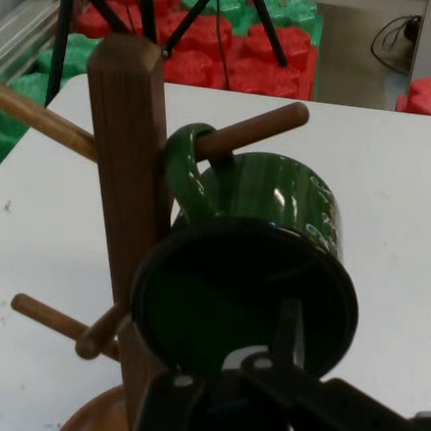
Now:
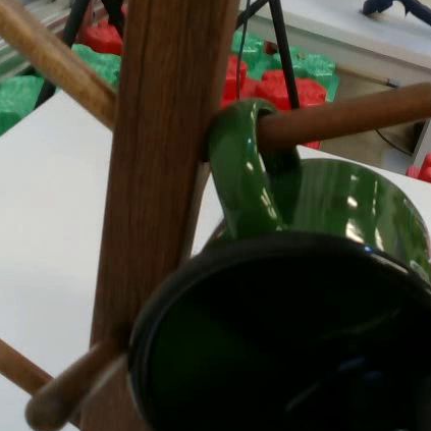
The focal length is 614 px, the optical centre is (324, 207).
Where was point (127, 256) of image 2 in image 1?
[125, 244]
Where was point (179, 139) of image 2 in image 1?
[140, 167]
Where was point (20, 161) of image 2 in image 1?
[44, 157]
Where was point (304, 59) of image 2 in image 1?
[286, 6]
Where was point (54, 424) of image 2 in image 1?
[93, 354]
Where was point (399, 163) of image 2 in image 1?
[401, 86]
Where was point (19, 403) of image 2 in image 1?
hidden
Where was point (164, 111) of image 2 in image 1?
[126, 152]
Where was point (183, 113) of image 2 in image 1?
[139, 151]
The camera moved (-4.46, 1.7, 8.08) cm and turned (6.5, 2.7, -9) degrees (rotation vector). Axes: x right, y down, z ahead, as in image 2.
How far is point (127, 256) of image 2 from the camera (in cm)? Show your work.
Same point in image 1: (125, 244)
Lens distortion: small
With the camera's turn undone = (125, 244) rotated by (-6.5, -2.7, 9) degrees = (81, 281)
Disparity in x = 81 - 127 = -46 px
Pixels from centre = 81 - 324 = -243 px
Depth = (focal length × move right - pixels from centre × move ahead) / disparity = (614 × (-4.46) - (-243) × 8.08) / (-46) = (-2738.44 - (-1963.44)) / (-46) = -775 / (-46) = 16.8 cm
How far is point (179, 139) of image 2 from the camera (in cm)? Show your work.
Same point in image 1: (140, 167)
Lens distortion: small
With the camera's turn undone = (140, 167) rotated by (-6.5, -2.7, 9) degrees = (112, 205)
Disparity in x = 112 - 179 = -67 px
Pixels from centre = 112 - 324 = -212 px
Depth = (focal length × move right - pixels from centre × move ahead) / disparity = (614 × (-4.46) - (-212) × 8.08) / (-67) = (-2738.44 - (-1712.96)) / (-67) = -1025.48 / (-67) = 15.3 cm
